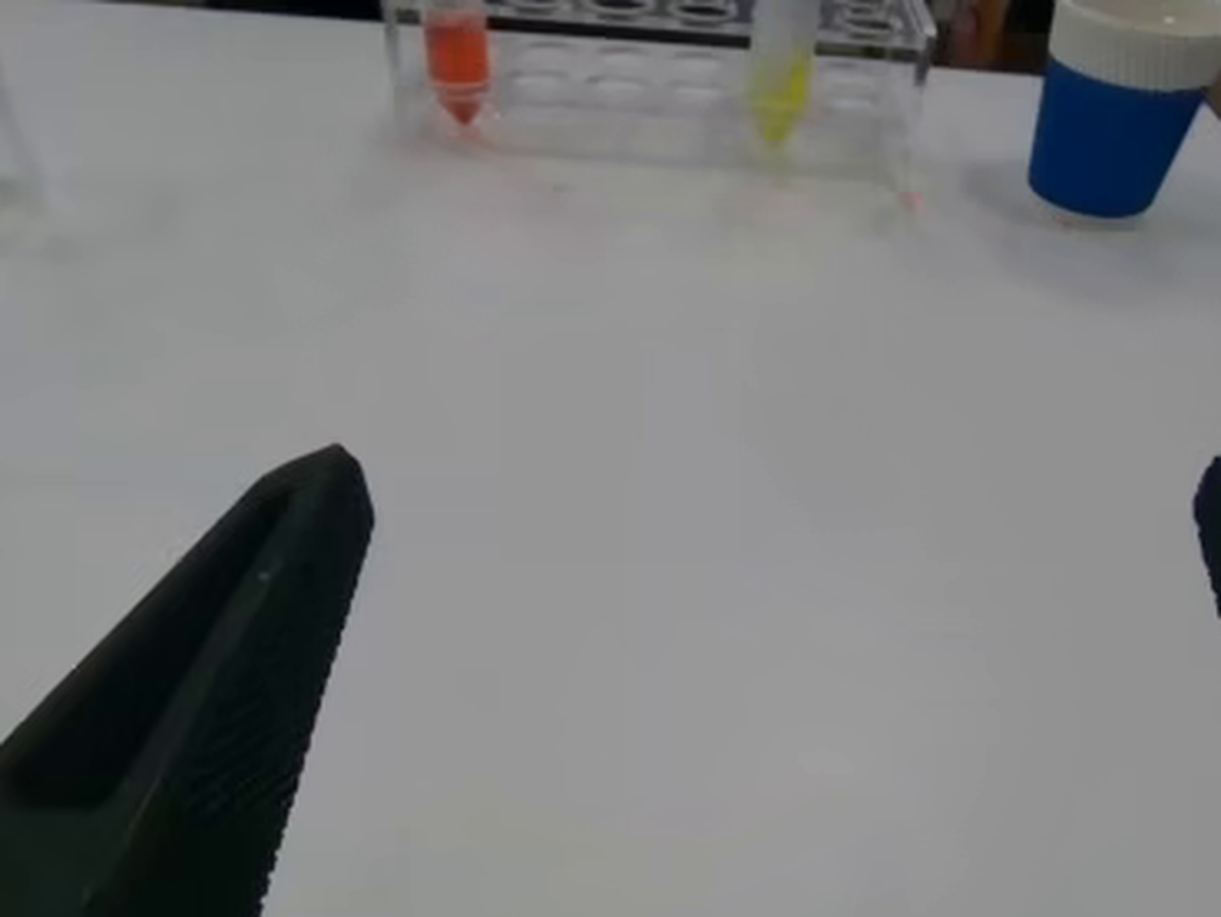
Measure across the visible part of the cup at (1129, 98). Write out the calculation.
Actual span ≈ 6.5 cm
Edge pixels: (1042, 85), (1196, 109)
Apparent span = √((1196 - 1042)² + (109 - 85)²) = 156 px
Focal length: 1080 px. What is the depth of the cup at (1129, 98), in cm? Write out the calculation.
Depth = focal length · actual span / apparent span = 1080 · 6.5 / 156 = 45.0 cm
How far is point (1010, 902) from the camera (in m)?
0.247
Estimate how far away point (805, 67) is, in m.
0.482
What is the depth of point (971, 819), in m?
0.262
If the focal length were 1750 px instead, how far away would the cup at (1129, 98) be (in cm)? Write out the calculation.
Depth = focal length · actual span / apparent span = 1750 · 6.5 / 156 = 72.9 cm
